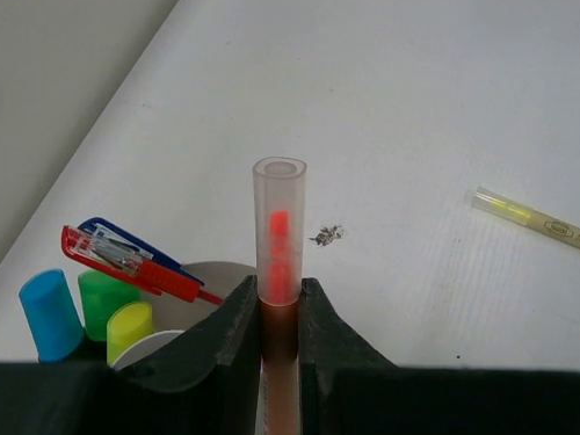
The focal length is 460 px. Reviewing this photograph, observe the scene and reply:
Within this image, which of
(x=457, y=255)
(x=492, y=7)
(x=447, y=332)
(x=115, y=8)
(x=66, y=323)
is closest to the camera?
(x=66, y=323)

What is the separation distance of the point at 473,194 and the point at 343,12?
0.232m

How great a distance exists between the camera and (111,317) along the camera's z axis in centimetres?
19.9

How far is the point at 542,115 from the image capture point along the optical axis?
0.334 metres

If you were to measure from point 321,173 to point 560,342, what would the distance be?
0.642 ft

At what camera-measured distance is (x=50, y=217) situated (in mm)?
394

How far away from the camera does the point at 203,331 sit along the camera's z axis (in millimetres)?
96

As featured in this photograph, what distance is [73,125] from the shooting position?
1.395 feet

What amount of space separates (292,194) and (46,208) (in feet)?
1.185

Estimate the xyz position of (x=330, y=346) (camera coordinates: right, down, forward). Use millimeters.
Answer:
(8, 25, 87)

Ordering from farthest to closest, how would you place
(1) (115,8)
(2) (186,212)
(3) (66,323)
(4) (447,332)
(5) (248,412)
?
(1) (115,8), (2) (186,212), (4) (447,332), (3) (66,323), (5) (248,412)

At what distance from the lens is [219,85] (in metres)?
0.428

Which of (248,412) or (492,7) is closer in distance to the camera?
(248,412)

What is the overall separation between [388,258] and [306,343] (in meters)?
0.226

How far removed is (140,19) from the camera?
47.3cm

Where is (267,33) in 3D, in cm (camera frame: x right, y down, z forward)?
(-2.2, -18.0, 44.9)

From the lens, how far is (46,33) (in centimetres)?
38.0

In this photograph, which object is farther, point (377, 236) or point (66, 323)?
point (377, 236)

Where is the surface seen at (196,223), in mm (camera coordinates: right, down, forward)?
(-73, 5, 357)

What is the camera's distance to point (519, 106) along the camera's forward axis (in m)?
0.343

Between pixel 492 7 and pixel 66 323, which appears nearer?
pixel 66 323

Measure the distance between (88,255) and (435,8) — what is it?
370 millimetres

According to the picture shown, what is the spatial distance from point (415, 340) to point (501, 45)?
258 millimetres
